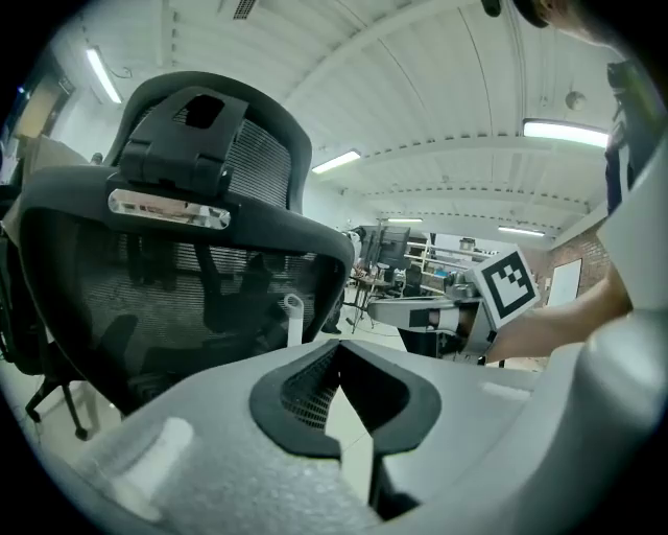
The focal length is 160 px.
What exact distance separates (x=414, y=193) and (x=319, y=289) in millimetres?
3957

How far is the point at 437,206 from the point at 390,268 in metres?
2.225

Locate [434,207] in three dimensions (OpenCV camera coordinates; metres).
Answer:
(2.746, -1.516, 3.842)

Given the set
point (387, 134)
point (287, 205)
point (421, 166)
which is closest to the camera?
point (287, 205)

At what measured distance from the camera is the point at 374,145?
2.198 meters

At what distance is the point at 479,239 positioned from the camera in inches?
144.72

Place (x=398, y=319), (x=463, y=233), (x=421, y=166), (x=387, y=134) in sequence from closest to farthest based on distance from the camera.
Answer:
(x=398, y=319) → (x=387, y=134) → (x=421, y=166) → (x=463, y=233)

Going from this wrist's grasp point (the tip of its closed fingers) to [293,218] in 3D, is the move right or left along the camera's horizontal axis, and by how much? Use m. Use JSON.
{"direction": "left", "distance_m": 0.051}

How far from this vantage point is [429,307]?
0.509 ft

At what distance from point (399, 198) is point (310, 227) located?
13.580 ft

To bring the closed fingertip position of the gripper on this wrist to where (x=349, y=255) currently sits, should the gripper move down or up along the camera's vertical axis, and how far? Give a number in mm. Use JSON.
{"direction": "up", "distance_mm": 63}

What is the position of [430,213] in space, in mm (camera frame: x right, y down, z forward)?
(2924, -1492, 4342)

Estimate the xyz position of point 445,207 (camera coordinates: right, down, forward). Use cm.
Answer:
(291.3, -145.5, 359.5)

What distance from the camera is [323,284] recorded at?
265 millimetres

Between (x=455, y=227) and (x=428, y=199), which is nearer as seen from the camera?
(x=428, y=199)

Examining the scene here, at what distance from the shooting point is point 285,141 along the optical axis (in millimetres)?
171

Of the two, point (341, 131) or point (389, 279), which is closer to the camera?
point (341, 131)

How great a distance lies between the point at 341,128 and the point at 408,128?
0.970 m

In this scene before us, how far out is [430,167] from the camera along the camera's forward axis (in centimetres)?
230.3

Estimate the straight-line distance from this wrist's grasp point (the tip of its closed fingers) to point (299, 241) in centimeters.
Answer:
10.6

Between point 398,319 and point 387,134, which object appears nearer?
point 398,319

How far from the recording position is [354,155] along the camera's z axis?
6.640ft

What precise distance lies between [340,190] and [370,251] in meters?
2.322

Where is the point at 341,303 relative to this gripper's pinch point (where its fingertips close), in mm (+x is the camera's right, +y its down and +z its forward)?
(65, 473, 1832)

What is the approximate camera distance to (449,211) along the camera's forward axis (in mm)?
3745

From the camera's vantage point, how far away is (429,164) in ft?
7.303

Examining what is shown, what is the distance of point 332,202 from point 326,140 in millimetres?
1796
